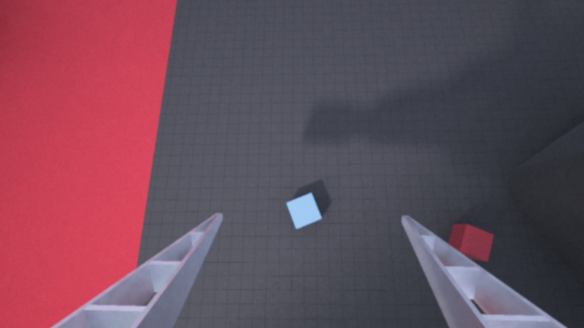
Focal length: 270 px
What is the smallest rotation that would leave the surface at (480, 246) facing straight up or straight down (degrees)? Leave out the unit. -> 0
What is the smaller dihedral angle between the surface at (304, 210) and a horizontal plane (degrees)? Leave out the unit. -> 0
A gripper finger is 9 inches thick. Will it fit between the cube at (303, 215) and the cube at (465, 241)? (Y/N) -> N
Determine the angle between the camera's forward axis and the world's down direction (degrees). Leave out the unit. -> 13
